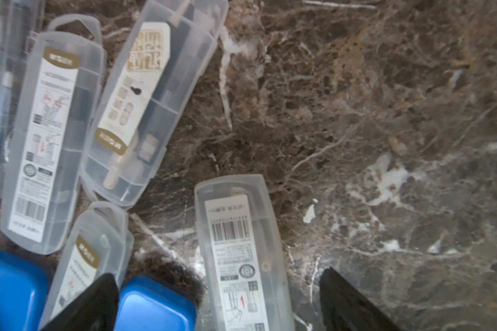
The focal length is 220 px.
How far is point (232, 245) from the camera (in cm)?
12.6
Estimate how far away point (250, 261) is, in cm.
12.5
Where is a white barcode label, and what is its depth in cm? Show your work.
Position in the image: (244, 310)
Edge pixels: (217, 282), (260, 275)
Apparent size = √((260 − 217)² + (282 − 275)²) = 44 px
Actual size ≈ 2.5 cm
Distance = focal length × actual size / apparent size = 220 × 2.5 / 44 = 12.5 cm
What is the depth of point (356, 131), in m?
0.129
